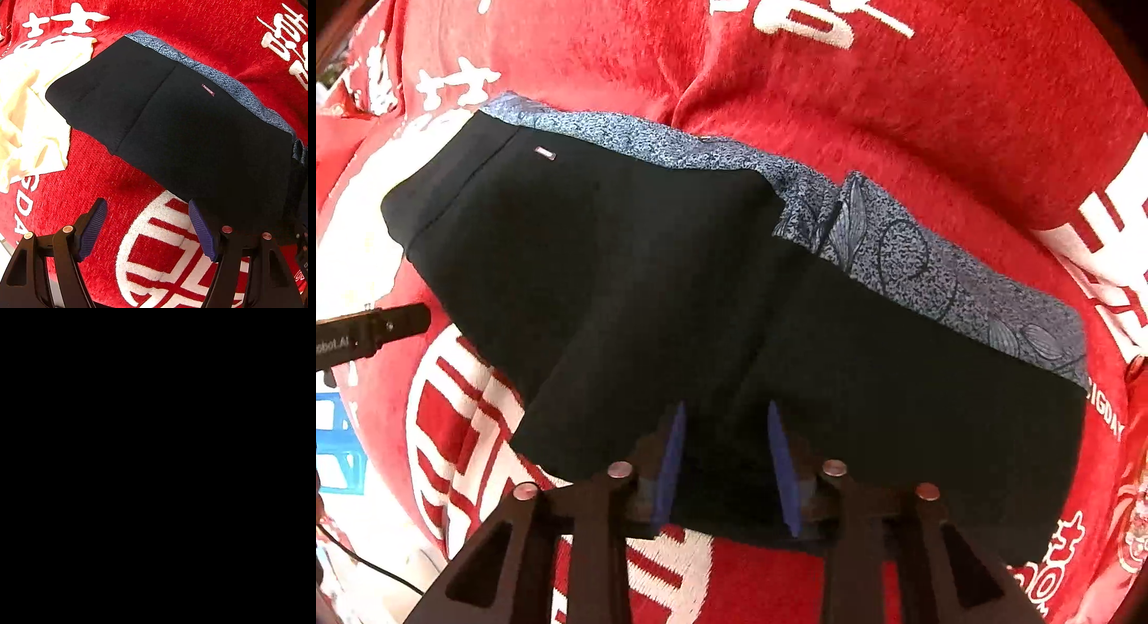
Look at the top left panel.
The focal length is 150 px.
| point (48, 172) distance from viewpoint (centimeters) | 15.5 |
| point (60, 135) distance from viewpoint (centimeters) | 16.5 |
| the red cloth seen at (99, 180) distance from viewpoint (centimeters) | 16.7 |
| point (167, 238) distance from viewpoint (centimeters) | 16.8 |
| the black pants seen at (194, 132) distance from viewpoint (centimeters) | 16.9 |
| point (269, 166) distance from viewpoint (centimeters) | 18.5 |
